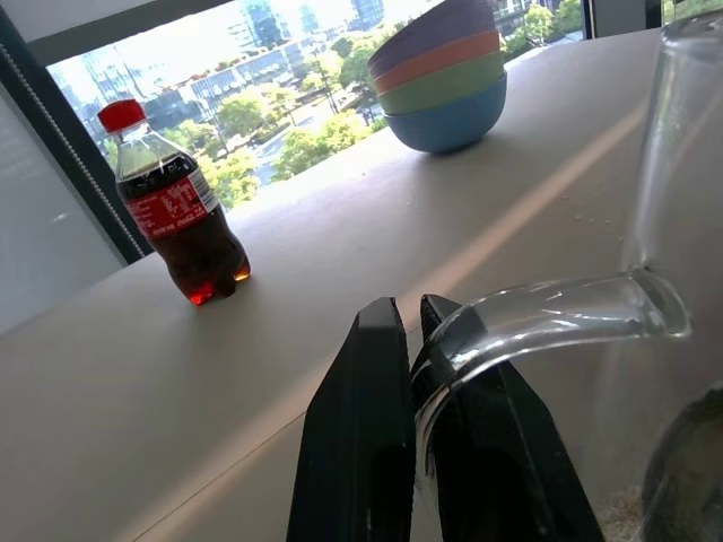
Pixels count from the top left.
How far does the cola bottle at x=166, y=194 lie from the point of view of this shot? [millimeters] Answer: approximately 295 mm
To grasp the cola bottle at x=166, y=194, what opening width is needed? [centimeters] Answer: approximately 5.7 cm
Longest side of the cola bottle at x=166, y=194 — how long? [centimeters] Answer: approximately 14.9 cm
